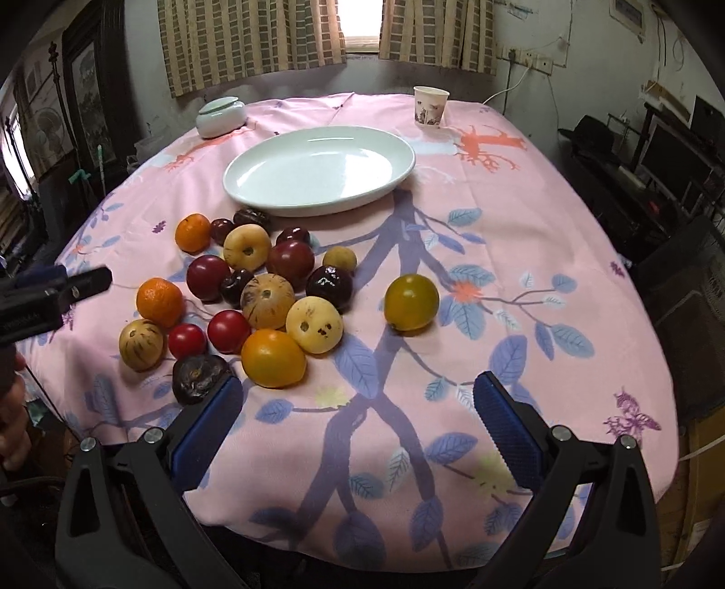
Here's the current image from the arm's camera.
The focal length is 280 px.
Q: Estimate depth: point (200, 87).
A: ~35.2 inches
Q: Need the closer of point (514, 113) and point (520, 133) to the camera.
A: point (520, 133)
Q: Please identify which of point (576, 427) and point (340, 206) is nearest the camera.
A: point (576, 427)
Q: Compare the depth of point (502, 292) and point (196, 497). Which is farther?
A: point (502, 292)
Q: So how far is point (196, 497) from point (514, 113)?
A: ~59.0 inches
